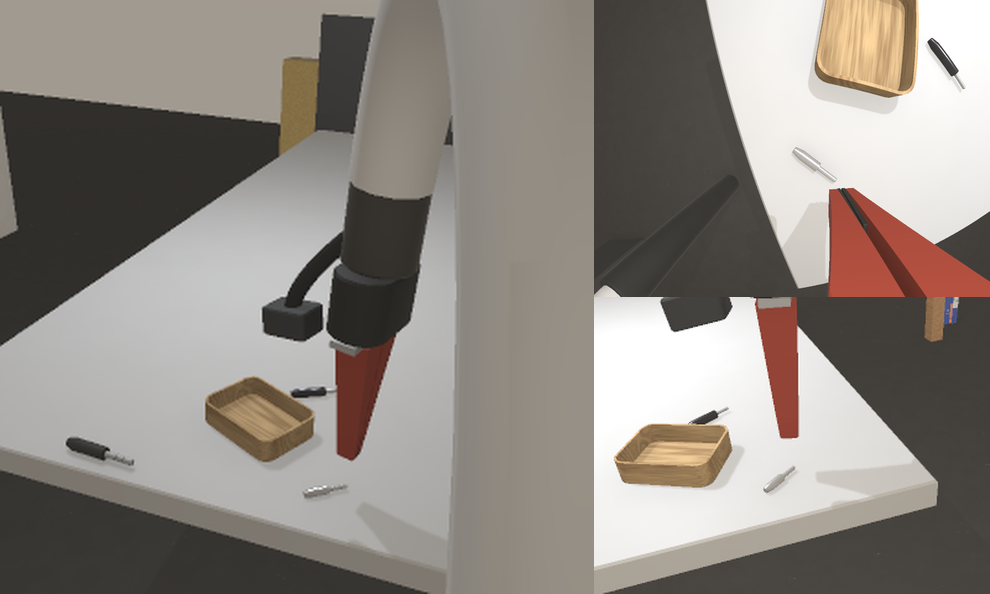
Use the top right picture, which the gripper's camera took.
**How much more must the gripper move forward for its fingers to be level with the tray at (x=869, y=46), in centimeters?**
4.1 cm.

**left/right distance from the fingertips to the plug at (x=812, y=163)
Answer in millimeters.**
14 mm to the left.

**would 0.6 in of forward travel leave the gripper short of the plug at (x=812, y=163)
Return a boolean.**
True

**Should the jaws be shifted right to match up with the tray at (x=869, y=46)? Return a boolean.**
True

